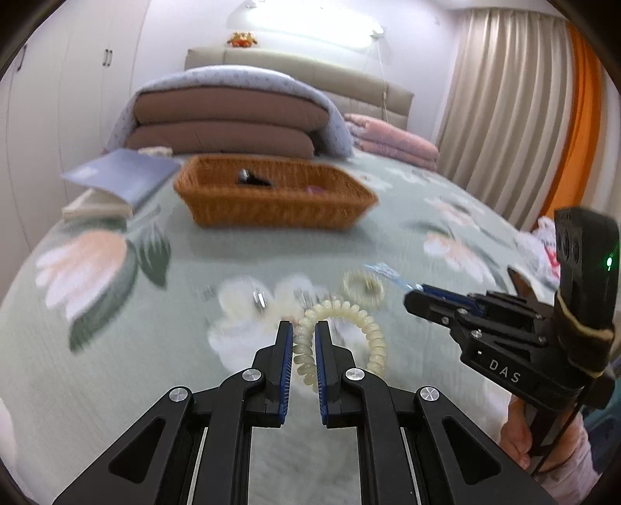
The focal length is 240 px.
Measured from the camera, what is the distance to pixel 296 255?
0.287 m

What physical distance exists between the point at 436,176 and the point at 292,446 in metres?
1.568

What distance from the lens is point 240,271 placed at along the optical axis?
24.5cm

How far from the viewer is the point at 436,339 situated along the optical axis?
21.8 cm

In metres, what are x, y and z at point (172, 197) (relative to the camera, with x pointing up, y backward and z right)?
(0.116, -0.352, -0.228)

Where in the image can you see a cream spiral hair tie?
[365,328]

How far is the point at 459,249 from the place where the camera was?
0.416 m

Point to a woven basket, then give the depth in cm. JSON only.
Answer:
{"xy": [271, 209], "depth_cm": 29.3}

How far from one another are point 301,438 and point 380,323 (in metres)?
0.137

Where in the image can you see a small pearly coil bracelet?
[363, 289]

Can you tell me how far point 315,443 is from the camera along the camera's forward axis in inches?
4.99

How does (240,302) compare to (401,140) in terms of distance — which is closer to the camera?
(240,302)

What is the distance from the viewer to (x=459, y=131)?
1580 mm

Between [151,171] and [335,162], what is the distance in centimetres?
60.5

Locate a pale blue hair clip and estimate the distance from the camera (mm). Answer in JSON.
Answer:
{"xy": [384, 269], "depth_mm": 301}

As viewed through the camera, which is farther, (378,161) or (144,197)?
(378,161)

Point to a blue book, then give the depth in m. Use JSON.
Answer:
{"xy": [124, 179], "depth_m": 0.310}

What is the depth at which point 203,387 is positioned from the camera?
0.467 feet

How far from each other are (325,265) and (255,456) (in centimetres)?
21.5

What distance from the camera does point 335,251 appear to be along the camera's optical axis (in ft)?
1.021

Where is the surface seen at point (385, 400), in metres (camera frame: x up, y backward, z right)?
(-0.040, -0.061, 0.024)

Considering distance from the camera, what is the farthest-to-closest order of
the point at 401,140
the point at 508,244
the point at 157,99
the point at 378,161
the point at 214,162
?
the point at 401,140 → the point at 378,161 → the point at 508,244 → the point at 157,99 → the point at 214,162

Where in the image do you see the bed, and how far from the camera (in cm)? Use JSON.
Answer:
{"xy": [116, 368], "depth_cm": 12.8}
